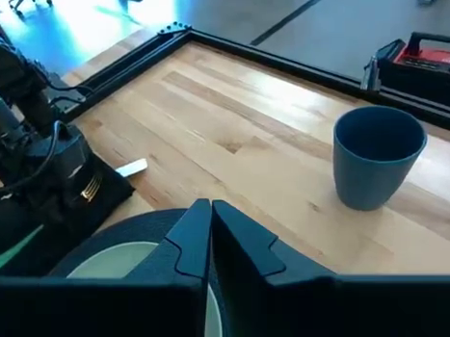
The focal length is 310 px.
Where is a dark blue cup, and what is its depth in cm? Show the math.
Location: (379, 134)
Opposite edges: (380, 106), (380, 206)
Size in pixels = 206 - 106 = 100 px
Actual size ~ 11.1 cm
Depth = focal length * actual size / size in pixels = 310 * 11.1 / 100 = 34.4 cm
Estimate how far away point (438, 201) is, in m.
0.348
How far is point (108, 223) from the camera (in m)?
0.437
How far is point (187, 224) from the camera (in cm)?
8.3
